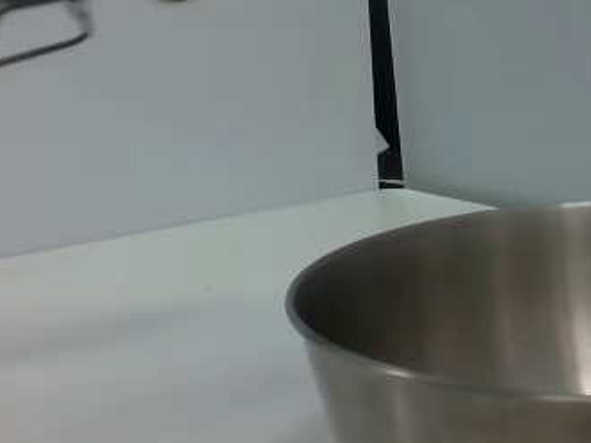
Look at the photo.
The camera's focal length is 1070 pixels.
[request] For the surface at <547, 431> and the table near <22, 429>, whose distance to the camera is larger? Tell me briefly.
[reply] The table near <22, 429> is farther.
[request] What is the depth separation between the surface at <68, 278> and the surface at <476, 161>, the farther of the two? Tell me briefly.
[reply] Around 141 mm, I think.
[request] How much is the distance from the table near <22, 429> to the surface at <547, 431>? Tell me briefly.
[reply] That's roughly 320 mm.
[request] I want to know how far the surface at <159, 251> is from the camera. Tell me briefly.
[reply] 841 mm.
